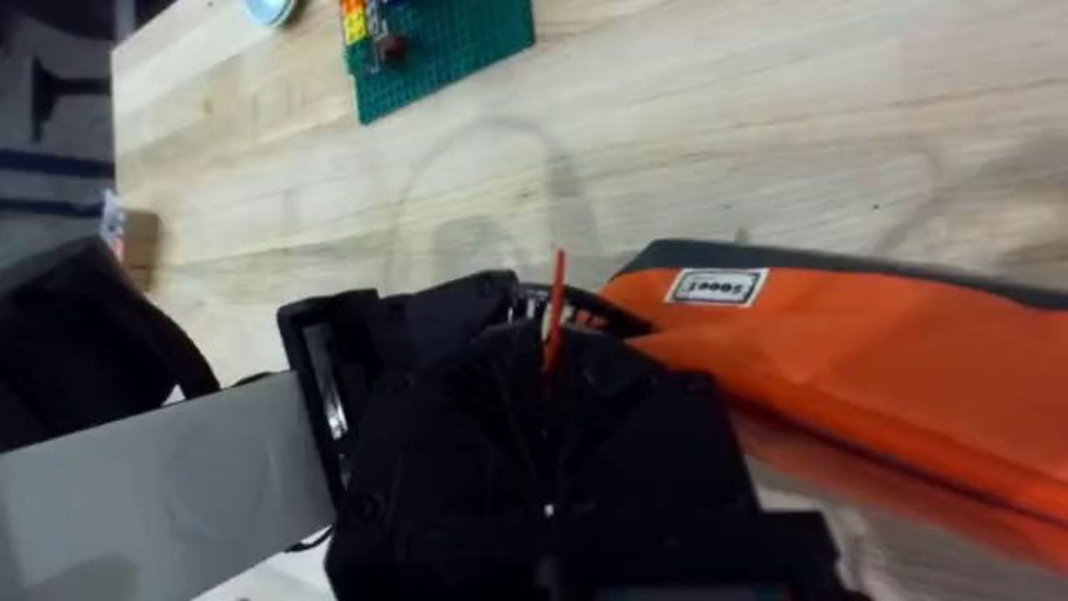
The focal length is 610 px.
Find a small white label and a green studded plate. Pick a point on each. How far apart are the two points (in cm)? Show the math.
Small white label: pixel (718, 287), depth ~ 23.4 cm
Green studded plate: pixel (444, 34), depth ~ 38.6 cm
Difference across the image ~ 20.6 cm
Depth difference = 38.6 - 23.4 = 15.2 cm
Distance = sqrt(difference across the image**2 + depth difference**2) = sqrt(20.6**2 + 15.2**2) = 25.6 cm
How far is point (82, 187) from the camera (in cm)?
257.1
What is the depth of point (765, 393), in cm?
16.6
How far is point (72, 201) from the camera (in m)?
2.567
